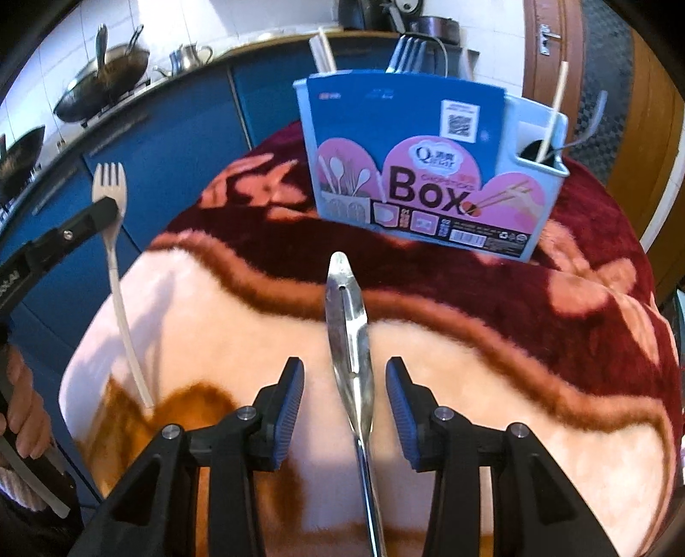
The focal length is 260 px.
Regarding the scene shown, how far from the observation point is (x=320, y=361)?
139 millimetres

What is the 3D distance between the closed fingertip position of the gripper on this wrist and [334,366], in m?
0.006

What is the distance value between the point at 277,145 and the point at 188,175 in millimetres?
317

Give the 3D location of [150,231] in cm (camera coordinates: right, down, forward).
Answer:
(-47.5, -16.3, 50.7)

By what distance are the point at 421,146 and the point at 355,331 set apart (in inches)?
4.46

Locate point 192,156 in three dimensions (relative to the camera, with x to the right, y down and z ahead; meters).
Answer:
(-0.354, -0.330, 0.475)

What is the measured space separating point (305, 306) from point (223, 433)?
102 millimetres

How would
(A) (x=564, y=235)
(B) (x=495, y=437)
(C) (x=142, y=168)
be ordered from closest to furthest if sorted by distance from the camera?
(B) (x=495, y=437) < (A) (x=564, y=235) < (C) (x=142, y=168)

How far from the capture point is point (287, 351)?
0.145 m

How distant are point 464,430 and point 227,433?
7.2 centimetres

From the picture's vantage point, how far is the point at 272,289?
0.561ft

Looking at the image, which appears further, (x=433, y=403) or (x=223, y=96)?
(x=223, y=96)

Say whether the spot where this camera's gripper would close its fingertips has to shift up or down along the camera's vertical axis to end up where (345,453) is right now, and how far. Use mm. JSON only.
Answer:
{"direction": "down", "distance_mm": 37}

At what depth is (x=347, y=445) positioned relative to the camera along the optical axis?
11.1 cm

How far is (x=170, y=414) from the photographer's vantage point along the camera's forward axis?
0.126 metres

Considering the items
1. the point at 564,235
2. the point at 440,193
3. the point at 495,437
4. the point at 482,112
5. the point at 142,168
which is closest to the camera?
the point at 495,437

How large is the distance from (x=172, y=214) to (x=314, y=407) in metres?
0.630

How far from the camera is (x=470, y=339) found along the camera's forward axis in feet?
0.438

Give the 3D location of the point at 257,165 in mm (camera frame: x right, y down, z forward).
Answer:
(-113, -175, 304)

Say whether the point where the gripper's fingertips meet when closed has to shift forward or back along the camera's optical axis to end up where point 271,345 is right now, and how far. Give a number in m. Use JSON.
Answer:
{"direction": "forward", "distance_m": 0.019}

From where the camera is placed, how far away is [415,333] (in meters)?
0.140

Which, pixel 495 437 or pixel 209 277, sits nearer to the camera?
pixel 495 437

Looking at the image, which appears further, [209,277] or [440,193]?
[209,277]

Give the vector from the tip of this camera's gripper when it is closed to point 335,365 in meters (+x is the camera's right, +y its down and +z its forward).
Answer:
(-0.005, -0.002, 0.001)

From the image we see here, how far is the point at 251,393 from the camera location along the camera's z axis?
5.20 inches

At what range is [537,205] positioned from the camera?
13.0 cm

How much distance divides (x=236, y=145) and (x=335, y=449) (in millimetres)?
673
